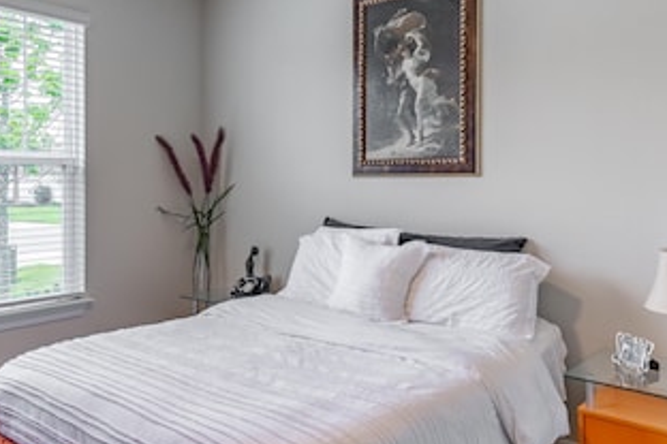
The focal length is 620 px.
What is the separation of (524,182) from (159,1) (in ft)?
8.56

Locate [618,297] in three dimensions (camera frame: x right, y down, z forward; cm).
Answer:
(121, 31, 283)

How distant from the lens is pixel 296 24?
3.84m

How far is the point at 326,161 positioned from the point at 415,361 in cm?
175

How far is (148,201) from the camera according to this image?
401cm

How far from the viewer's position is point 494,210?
316 cm

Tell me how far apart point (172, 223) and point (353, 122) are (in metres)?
1.47

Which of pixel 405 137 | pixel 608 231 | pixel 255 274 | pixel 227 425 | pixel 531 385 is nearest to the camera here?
pixel 227 425

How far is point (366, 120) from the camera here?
3.55 metres

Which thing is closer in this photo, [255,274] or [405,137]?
[405,137]

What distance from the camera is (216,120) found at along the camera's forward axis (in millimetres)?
4293

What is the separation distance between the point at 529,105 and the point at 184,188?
230 cm

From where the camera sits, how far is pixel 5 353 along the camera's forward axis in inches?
130

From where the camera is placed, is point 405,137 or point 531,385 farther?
point 405,137

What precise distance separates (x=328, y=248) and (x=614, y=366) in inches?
56.4

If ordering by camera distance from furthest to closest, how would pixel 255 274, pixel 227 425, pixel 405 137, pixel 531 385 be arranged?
pixel 255 274
pixel 405 137
pixel 531 385
pixel 227 425

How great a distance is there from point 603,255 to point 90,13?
10.1 feet

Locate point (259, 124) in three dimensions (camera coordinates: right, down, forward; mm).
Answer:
(-503, -652, 4066)

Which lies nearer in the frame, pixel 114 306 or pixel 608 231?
pixel 608 231

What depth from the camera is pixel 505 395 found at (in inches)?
88.5

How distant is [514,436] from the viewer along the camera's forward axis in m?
2.22

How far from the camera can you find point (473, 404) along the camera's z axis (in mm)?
2096

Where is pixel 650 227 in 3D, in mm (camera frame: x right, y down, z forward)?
(1309, 11, 2746)
